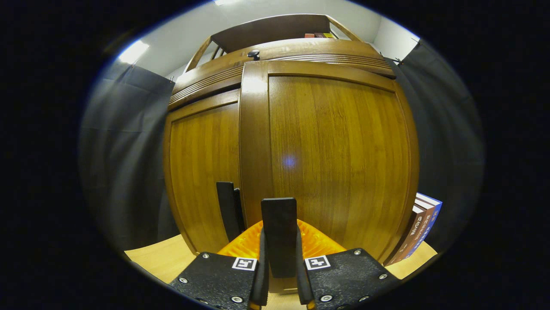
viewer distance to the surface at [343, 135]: 14.9 cm
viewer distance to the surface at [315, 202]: 15.1 cm
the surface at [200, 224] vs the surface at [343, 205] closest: the surface at [343, 205]
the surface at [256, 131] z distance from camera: 15.1 cm
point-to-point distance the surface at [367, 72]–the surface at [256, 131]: 21.0 cm
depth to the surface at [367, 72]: 14.1 cm
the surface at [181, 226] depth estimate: 27.3 cm
